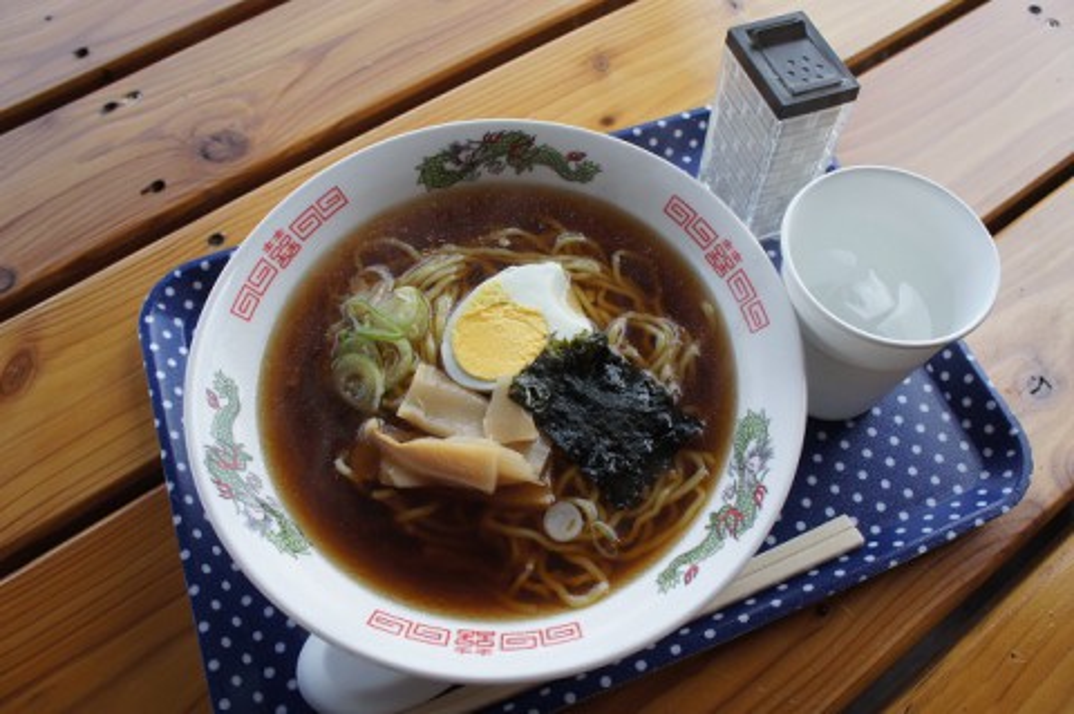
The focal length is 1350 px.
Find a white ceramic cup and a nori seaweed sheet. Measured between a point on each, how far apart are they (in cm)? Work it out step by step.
White ceramic cup: pixel (880, 280), depth ≈ 48.8 cm
Nori seaweed sheet: pixel (605, 415), depth ≈ 46.7 cm
Gap across the image ≈ 11.1 cm
Depth gap = 48.8 − 46.7 = 2.1 cm
Straight-line distance = √(gap across the image² + depth gap²) = √(11.1² + 2.1²) = 11.3 cm
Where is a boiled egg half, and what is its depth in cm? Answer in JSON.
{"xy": [509, 323], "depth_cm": 48.3}
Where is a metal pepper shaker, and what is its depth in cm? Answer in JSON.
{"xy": [775, 117], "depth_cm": 46.5}
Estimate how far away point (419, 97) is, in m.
0.56
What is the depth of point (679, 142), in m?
0.54
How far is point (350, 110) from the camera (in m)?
0.55
